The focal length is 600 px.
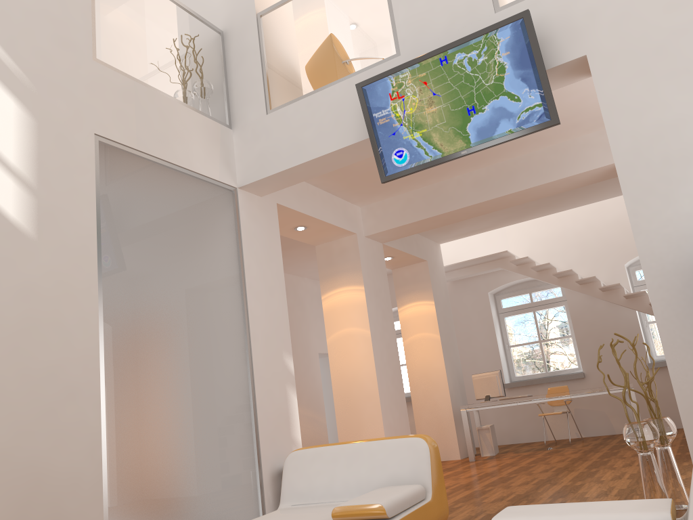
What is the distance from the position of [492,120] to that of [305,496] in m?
2.82

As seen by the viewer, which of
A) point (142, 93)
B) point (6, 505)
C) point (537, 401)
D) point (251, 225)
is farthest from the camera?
point (537, 401)

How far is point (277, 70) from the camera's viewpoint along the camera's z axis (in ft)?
18.5

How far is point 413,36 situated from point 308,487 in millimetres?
3536

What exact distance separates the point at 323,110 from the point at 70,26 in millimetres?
2043

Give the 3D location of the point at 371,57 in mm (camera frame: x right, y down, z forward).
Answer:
(215, -1715, 5094)

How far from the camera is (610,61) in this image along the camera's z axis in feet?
13.3

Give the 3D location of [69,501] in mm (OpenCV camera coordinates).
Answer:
(-1620, 1410, 3508)

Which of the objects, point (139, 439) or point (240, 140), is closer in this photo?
point (139, 439)

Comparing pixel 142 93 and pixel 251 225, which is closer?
pixel 142 93

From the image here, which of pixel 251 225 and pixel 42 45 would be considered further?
pixel 251 225

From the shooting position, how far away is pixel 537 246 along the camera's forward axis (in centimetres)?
1049

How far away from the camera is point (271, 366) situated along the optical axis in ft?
17.8

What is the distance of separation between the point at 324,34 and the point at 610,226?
6.59 meters

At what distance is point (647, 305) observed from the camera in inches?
349

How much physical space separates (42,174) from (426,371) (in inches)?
258

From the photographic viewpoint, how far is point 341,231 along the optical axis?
290 inches

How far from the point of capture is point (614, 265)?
9796 mm

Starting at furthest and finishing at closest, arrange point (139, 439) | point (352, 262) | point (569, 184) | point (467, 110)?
point (352, 262) → point (569, 184) → point (467, 110) → point (139, 439)

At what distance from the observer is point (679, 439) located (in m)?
7.56

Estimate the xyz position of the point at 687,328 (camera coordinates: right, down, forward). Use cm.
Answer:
(203, 41, 358)

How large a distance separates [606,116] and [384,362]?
419 centimetres

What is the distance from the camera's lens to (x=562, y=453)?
7631mm
